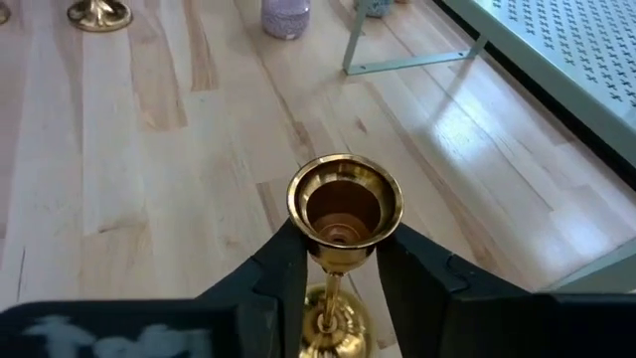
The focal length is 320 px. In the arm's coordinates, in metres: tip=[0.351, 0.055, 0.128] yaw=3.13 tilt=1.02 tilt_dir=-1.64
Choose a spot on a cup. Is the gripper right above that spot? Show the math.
Cup: at (341, 261)
Where the gripper would land: (347, 233)
Error right in the image: about -0.004 m
Error up in the image: about -0.014 m
Image right, in the arm's axes = (cos(yaw), sin(yaw)) = (cos(3.13), sin(3.13)) = (-1.000, 0.012)
Image up, in the arm's axes = (-sin(yaw), cos(yaw)) = (-0.012, -1.000)
Move = error right * image right + error up * image up = -0.004 * (-1.000, 0.012) + (-0.014) * (-0.012, -1.000) = (0.004, 0.014) m
Target = tip + move = (0.351, 0.055) + (0.004, 0.014) = (0.355, 0.069) m
Distance to move = sqrt(0.004^2 + 0.014^2) = 0.015 m
Lined up (within 0.02 m)? 0.015 < 0.02, so yes
